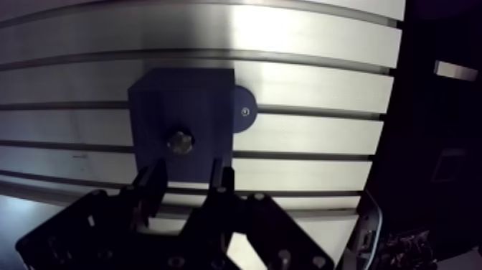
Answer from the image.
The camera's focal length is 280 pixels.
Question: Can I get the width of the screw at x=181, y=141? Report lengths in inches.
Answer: 0.6 in

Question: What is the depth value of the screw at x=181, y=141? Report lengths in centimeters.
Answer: 18.6 cm

